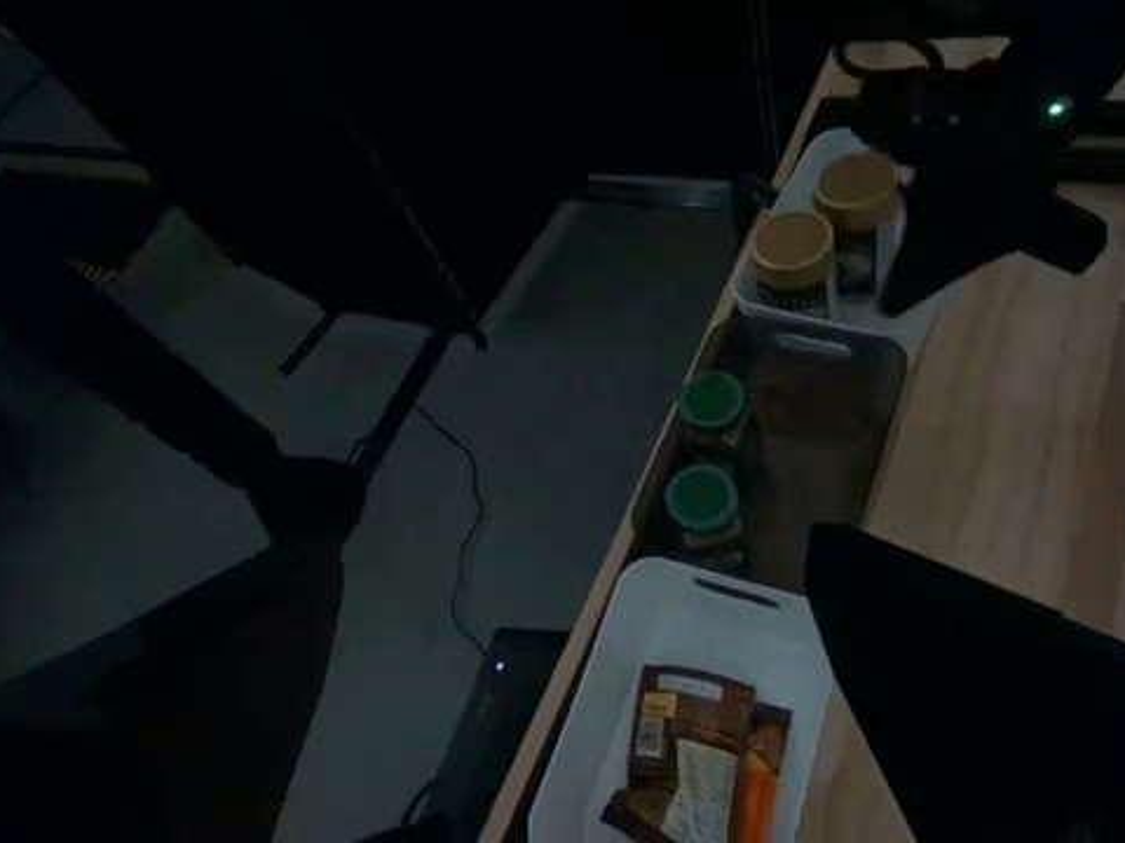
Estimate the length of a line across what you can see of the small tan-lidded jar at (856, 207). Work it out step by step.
Actual size: about 10.3 cm
Edge pixels: (851, 156), (867, 293)
Size in pixels = sqrt((867 - 851)^2 + (293 - 156)^2) = 138 px
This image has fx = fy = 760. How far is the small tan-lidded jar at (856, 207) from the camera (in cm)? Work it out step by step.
Depth = focal length * actual size / size in pixels = 760 * 10.3 / 138 = 56.7 cm
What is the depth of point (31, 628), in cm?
204.1
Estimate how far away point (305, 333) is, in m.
2.31
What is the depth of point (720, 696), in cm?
49.1
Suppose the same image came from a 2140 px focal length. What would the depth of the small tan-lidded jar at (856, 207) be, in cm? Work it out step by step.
Depth = focal length * actual size / size in pixels = 2140 * 10.3 / 138 = 159.7 cm
